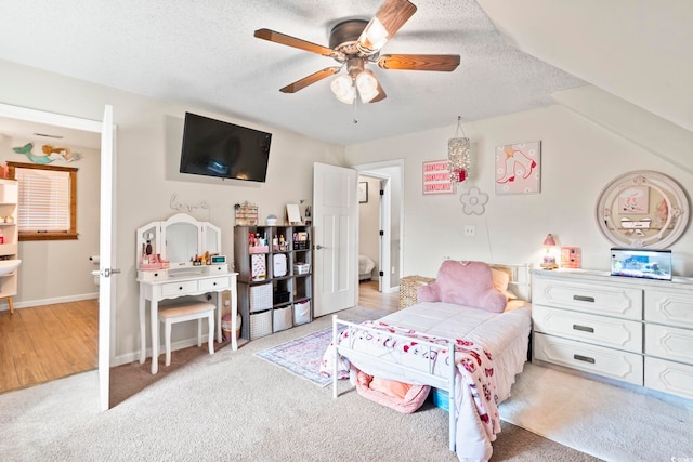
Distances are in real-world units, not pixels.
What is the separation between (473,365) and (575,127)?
254 cm

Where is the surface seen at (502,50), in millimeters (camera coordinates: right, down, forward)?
(1016, -1174, 2217)

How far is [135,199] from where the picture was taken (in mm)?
3059

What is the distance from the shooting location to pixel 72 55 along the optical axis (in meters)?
2.35

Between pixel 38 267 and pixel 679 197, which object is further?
pixel 38 267

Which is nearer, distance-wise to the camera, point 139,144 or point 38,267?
point 139,144

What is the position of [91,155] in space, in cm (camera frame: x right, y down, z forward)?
(-395, -117, 529)

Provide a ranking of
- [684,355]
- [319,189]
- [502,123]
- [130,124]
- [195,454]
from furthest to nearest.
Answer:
[319,189]
[502,123]
[130,124]
[684,355]
[195,454]

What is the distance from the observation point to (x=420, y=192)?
426 cm

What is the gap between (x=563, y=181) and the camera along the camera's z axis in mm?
3244

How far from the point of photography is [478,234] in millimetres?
3805

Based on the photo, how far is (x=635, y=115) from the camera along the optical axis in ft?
8.66

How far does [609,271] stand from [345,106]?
2.81 metres

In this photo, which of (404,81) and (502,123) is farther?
(502,123)

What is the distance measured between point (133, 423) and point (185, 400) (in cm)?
33

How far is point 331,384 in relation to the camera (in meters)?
2.60

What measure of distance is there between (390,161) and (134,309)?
3.31 metres

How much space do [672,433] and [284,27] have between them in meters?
3.29

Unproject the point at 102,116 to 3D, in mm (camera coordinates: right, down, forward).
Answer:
(-2049, -963, 2865)

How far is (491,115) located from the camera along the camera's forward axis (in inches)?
140

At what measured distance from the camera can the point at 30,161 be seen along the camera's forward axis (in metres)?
4.81

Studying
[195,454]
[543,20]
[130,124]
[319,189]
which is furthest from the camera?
[319,189]

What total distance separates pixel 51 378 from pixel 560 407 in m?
3.78
